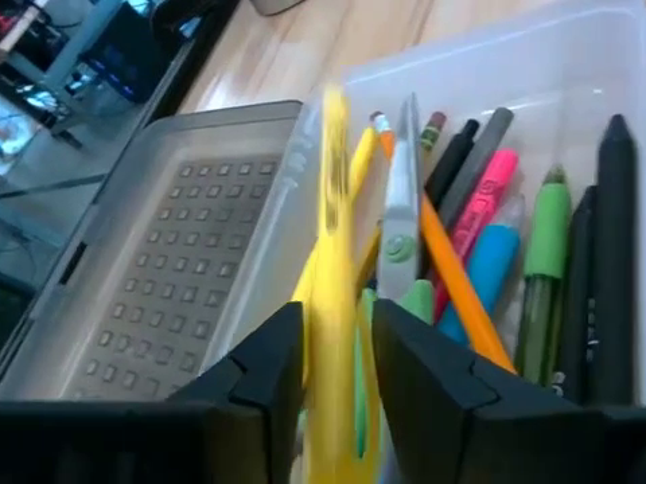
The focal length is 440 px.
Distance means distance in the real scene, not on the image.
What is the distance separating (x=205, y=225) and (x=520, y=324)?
198mm

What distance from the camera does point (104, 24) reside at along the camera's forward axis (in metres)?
2.729

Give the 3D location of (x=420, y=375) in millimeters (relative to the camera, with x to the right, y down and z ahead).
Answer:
(16, 23, 75)

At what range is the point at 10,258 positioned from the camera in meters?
2.569

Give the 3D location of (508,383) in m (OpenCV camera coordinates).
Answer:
(0.027, 0.021, 0.066)

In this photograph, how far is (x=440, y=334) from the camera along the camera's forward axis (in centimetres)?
8.5

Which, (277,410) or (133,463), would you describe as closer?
(133,463)

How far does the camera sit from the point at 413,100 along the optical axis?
0.200m

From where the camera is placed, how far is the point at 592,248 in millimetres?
133

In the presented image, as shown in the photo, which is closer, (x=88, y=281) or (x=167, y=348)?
(x=167, y=348)

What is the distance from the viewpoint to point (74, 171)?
2982 millimetres

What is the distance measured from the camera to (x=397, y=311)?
0.098 meters

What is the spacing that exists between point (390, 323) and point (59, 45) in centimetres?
340.1

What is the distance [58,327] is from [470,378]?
27.0 cm

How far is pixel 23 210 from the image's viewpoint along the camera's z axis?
3.149m

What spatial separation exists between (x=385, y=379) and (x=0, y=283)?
2.828m

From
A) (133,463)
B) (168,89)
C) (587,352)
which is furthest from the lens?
(168,89)
